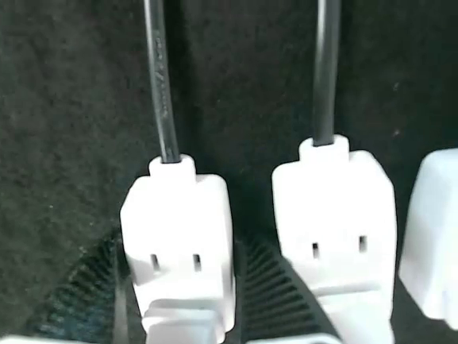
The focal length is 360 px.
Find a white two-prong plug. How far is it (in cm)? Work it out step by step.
Pixel: (333, 196)
Endpoints: (290, 262), (394, 255)
Span in the image = √((394 - 290)² + (262 - 255)²) = 104 px
Physical span ≈ 2.8 cm
Distance from the camera = focal length · physical span / span in the image = 360 · 2.8 / 104 = 9.7 cm
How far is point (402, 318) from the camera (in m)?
0.140
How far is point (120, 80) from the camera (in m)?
0.092
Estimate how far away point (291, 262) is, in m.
0.104
